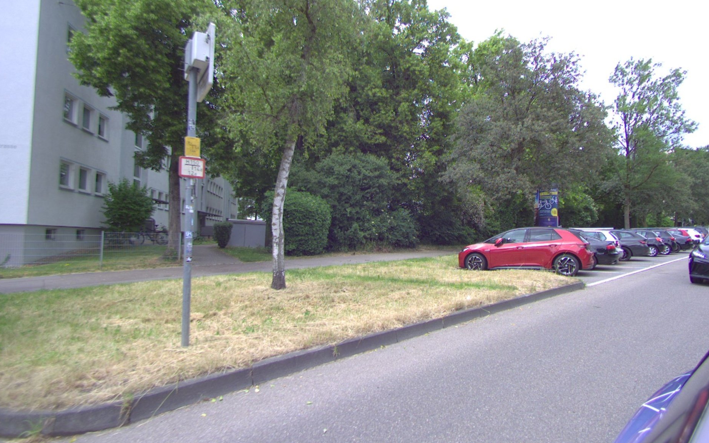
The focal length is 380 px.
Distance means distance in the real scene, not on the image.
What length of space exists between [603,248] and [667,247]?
1045 centimetres

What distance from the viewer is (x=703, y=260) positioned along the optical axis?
9.83 meters

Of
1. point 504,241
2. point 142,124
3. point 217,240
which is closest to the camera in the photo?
point 504,241

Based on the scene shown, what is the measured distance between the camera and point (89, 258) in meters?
14.2

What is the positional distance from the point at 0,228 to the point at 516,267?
17041 millimetres

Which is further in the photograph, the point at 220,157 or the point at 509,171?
the point at 509,171

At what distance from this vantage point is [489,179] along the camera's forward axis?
17.7 m

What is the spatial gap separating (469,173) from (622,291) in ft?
31.9

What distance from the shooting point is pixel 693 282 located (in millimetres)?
9997

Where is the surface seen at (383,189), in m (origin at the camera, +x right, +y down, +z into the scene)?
(1.60, -1.67, 20.36)

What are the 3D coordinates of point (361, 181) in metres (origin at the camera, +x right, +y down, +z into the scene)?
(0.40, -2.01, 19.90)

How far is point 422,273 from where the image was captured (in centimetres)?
1031

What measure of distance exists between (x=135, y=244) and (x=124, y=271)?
7778mm

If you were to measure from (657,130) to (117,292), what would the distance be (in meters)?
39.6

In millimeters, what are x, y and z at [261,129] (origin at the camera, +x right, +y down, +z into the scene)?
(-1704, -1624, 6917)

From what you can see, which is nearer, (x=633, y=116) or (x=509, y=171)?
(x=509, y=171)

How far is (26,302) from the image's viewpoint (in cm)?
677

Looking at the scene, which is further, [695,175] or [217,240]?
[695,175]

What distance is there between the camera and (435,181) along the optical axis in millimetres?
22109

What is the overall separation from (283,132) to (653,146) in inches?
1412

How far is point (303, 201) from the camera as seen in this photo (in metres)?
17.1

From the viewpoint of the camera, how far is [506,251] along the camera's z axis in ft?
41.4

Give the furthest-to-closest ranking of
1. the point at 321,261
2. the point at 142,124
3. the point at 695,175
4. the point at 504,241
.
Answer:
the point at 695,175 > the point at 142,124 > the point at 321,261 > the point at 504,241
